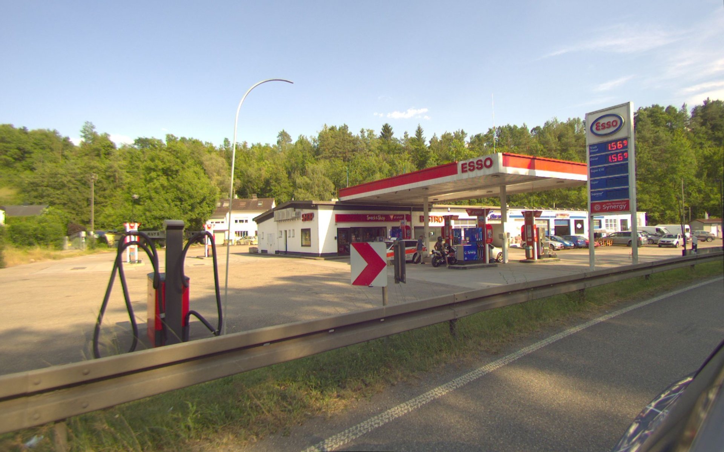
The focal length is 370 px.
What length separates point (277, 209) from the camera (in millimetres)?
35531

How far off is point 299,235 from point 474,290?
71.8 feet

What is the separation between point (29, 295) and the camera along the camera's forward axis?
13107mm

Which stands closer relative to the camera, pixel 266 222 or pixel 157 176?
pixel 266 222

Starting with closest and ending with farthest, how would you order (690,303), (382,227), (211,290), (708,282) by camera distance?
(690,303), (708,282), (211,290), (382,227)

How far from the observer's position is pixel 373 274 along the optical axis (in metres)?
17.5

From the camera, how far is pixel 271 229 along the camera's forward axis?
38363mm

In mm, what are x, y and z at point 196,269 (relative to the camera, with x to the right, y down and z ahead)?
(-9579, 2765, 22343)

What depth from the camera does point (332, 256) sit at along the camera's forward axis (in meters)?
29.3

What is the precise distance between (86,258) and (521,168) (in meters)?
41.5

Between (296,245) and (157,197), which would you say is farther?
(157,197)

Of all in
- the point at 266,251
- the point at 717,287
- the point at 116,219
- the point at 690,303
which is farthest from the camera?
the point at 116,219

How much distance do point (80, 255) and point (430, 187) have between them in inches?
1702

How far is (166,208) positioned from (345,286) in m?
51.1

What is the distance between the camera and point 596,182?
16554 millimetres

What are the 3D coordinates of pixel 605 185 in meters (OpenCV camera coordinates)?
(10.78, -1.50, 16.24)

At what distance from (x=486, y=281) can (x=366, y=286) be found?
4641 mm

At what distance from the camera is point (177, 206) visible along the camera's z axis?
59.0m

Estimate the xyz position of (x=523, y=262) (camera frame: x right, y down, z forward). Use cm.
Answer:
(990, 236, 2224)

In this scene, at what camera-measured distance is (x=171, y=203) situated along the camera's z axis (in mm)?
58458

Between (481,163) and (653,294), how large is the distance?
11.0m

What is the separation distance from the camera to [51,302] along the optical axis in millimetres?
11525

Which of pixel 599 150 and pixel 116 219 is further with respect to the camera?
pixel 116 219
